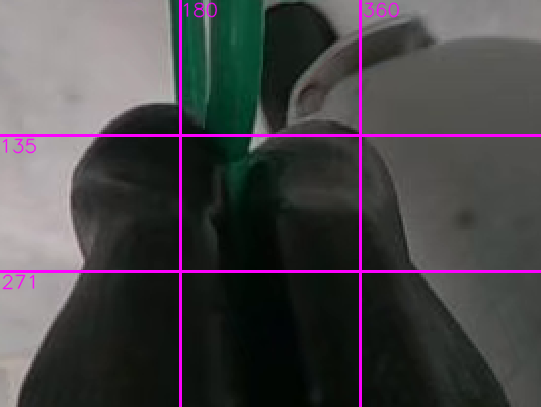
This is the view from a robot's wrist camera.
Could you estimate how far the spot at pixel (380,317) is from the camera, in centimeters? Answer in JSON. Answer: {"result_cm": 6.8}
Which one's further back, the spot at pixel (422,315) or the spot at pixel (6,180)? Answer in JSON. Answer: {"result": "spot at pixel (6,180)"}
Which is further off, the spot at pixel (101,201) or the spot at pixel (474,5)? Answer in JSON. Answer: {"result": "spot at pixel (474,5)"}
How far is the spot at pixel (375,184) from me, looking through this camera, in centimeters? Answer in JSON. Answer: {"result_cm": 8.7}
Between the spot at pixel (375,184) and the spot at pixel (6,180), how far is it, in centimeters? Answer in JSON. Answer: {"result_cm": 60.3}
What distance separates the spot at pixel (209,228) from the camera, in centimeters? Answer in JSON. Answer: {"result_cm": 7.7}
